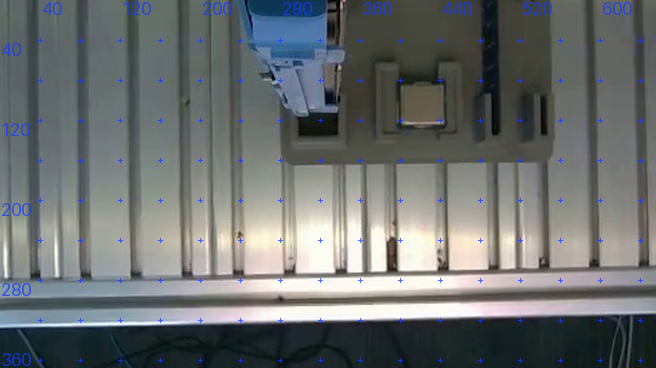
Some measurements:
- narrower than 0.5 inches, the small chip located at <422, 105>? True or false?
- false
